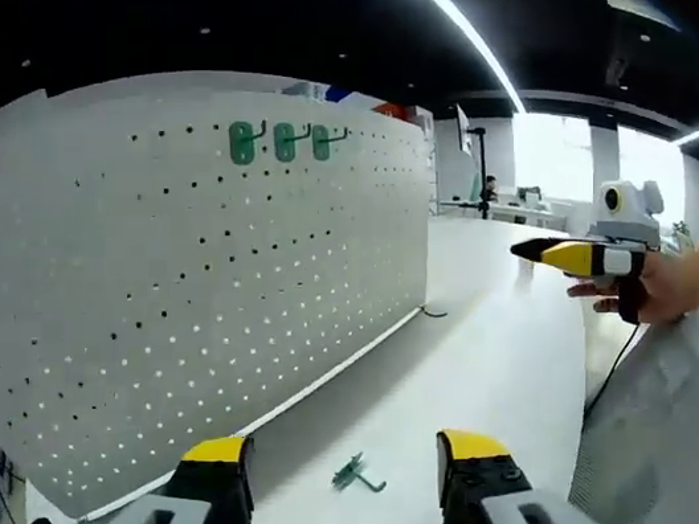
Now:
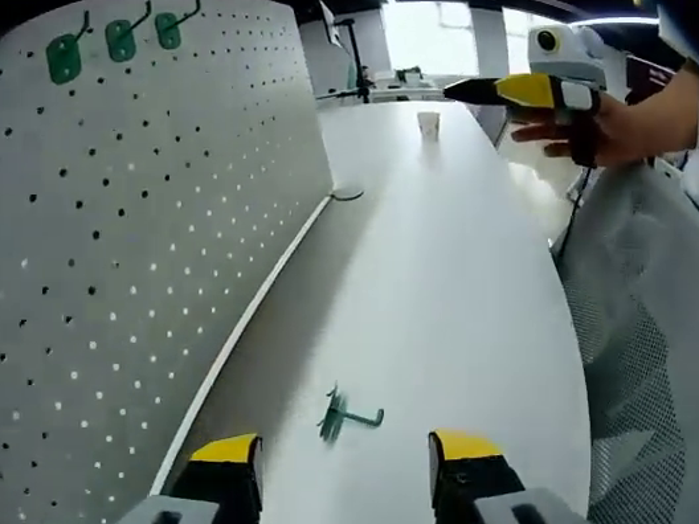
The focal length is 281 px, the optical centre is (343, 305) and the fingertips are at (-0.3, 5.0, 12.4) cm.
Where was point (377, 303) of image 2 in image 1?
[421, 407]
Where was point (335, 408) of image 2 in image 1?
[352, 468]
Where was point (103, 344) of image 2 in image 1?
[191, 364]
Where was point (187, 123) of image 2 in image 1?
[322, 222]
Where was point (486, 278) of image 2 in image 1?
[516, 412]
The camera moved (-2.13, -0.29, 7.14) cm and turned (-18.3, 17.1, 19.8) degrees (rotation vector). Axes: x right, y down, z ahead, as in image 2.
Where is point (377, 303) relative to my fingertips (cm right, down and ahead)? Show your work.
Same point in image 1: (421, 407)
Lens distortion: too large to triangulate
Depth by eye: about 28.6 cm
Right of the camera = (x - centre x) * depth / focal length = (377 - 343) * 28.6 / 281 = 3.5 cm
Down from the camera = (y - centre y) * depth / focal length = (303 - 305) * 28.6 / 281 = -0.2 cm
Offset = (right, down, depth) - fingertips = (3.5, -0.2, 28.6) - (-0.3, 5.0, 12.4) = (3.8, -5.2, 16.2) cm
Is that point where the fingertips would close? no
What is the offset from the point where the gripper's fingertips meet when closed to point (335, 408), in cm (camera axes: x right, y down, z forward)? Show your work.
Same point in image 1: (352, 468)
Lens distortion: too large to triangulate
Depth by eye: about 20.9 cm
Right of the camera: about -0.6 cm
Down from the camera: about 8.0 cm
Offset = (right, down, depth) - fingertips = (-0.6, 8.0, 20.9) - (-0.3, 5.0, 12.4) = (-0.3, 3.0, 8.5) cm
Is that point where the fingertips would close? no
